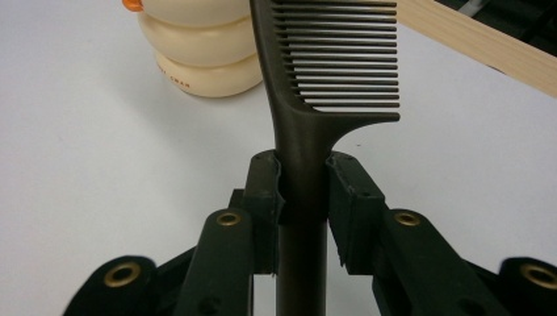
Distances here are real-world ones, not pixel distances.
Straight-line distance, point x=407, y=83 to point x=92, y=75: 27.2 centimetres.
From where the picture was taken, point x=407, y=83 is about 24.3 centimetres away.
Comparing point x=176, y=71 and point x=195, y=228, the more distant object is point x=176, y=71.
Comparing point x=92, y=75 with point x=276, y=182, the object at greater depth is point x=92, y=75.
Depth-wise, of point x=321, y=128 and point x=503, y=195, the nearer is point x=321, y=128.
